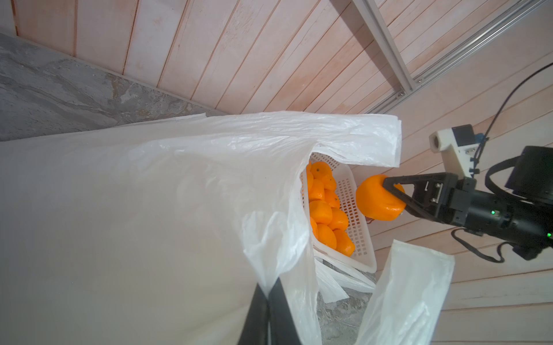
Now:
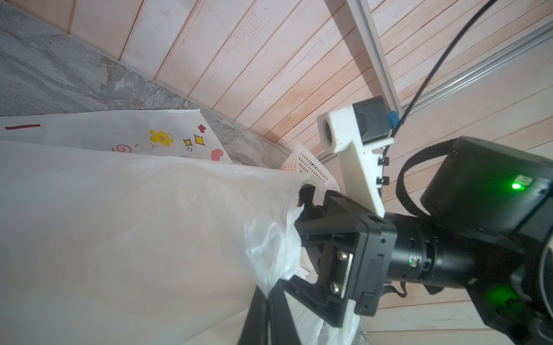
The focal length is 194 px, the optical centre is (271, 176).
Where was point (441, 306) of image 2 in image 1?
[470, 283]
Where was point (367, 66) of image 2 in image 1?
[369, 41]
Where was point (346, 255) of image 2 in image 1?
moved
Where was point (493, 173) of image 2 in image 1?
moved
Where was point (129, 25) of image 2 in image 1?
[126, 39]
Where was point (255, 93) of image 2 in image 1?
[255, 86]
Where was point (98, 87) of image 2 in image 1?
[105, 103]
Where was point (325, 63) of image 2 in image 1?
[323, 45]
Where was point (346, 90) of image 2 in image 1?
[350, 69]
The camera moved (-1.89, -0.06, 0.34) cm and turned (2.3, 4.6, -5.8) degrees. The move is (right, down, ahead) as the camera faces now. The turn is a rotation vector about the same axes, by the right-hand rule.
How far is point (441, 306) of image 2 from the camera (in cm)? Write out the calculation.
In image 1: (470, 283)
Lens distortion: small, but non-square pixels can throw off triangulation
Depth by eye: about 58.0 cm
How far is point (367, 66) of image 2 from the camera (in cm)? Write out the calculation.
In image 1: (369, 41)
Lens distortion: small, but non-square pixels can throw off triangulation
Depth by eye: about 54.5 cm
